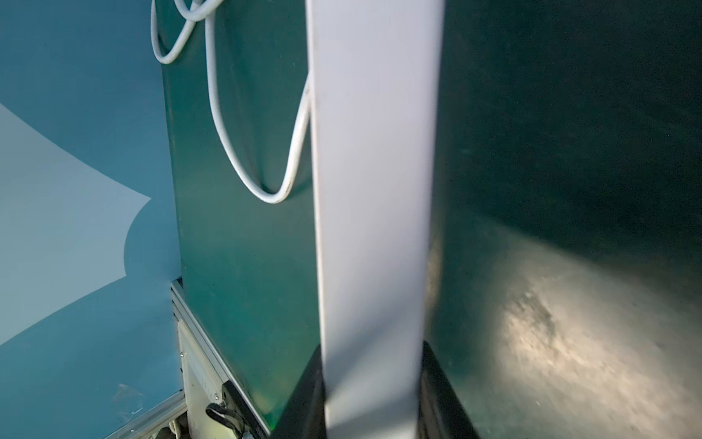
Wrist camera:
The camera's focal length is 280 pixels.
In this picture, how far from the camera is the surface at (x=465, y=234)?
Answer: 12.8 centimeters.
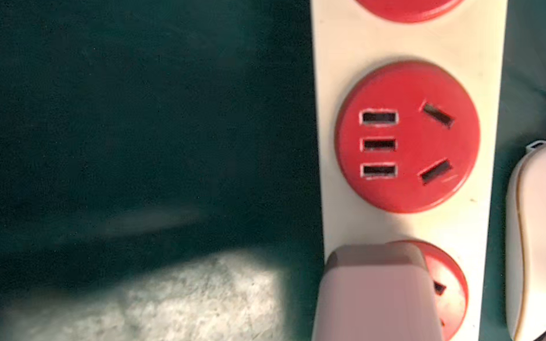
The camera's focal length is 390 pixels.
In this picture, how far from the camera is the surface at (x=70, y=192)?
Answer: 10.5 centimeters.
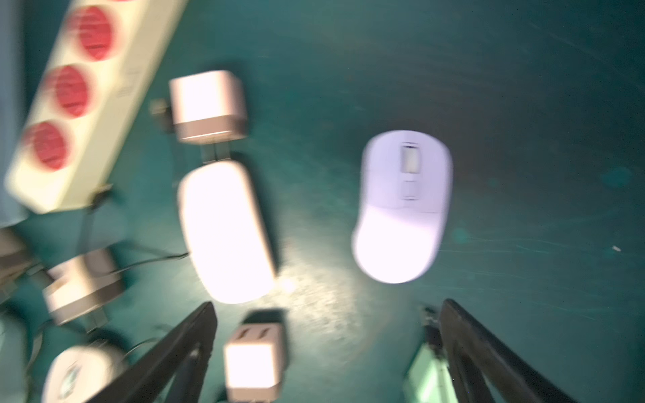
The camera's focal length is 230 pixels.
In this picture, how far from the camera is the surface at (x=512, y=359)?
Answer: 5.6 centimeters.
